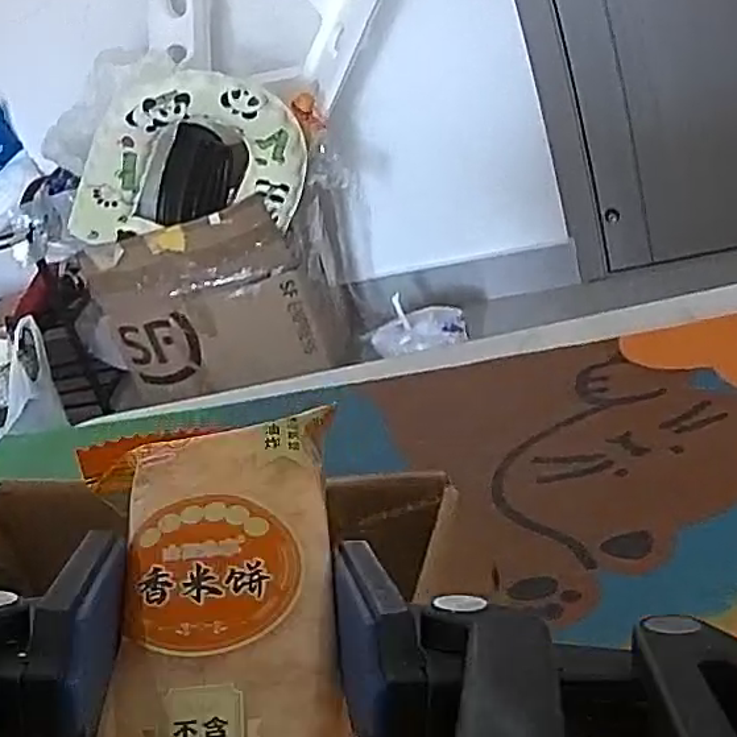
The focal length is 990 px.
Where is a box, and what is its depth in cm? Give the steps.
Position in the image: (222, 302)
Edges: (108, 325), (336, 273)
Apparent size = sqrt((336 - 108)^2 + (325 - 273)^2) = 234 px
Real size ≈ 42.5 cm
Depth = focal length * real size / apparent size = 990 * 42.5 / 234 = 179.8 cm
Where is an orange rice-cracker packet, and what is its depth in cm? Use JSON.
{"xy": [222, 724], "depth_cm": 11.0}
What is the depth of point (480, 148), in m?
1.802
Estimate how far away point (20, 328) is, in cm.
174.5
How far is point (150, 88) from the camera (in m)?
1.524
